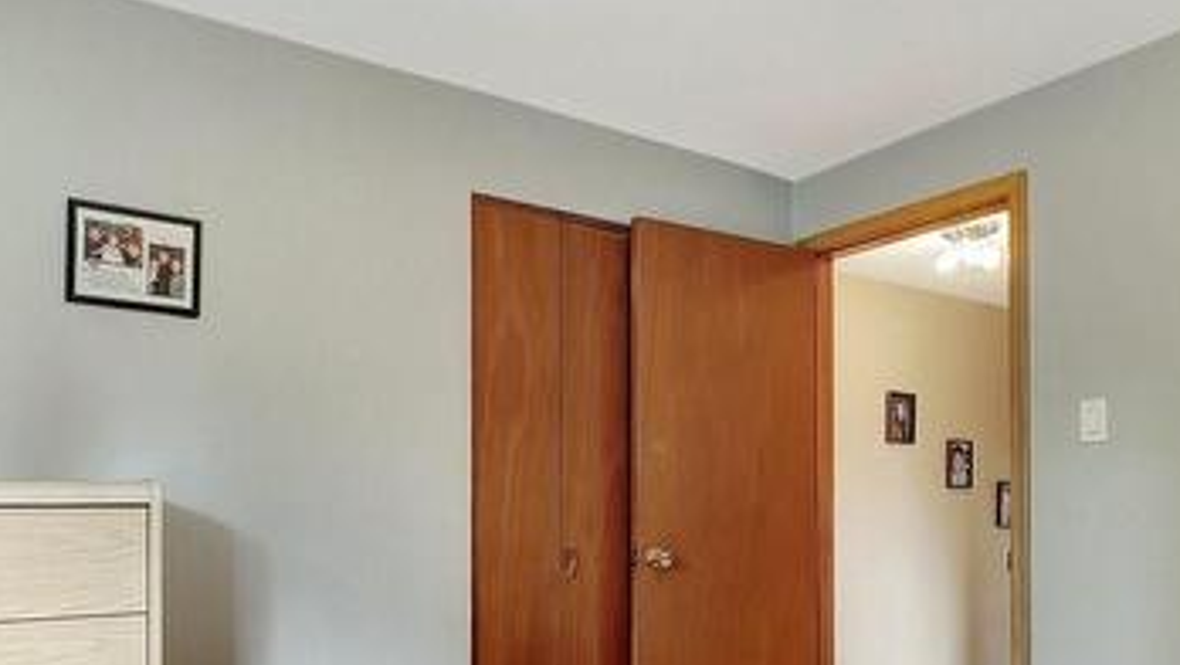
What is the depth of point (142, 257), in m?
2.15
